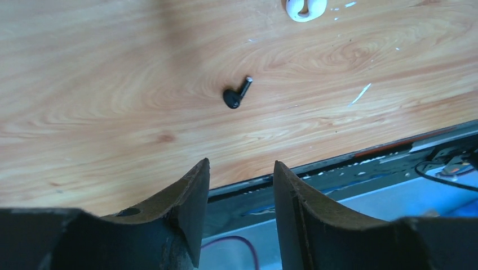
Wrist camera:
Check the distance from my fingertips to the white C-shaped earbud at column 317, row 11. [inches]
My estimate: 4.8 in.
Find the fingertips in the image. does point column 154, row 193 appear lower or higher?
Point column 154, row 193 is lower in the image.
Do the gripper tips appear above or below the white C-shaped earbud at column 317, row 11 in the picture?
In the picture, the gripper tips are below the white C-shaped earbud at column 317, row 11.
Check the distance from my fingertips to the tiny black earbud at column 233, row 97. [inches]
My estimate: 3.5 in.
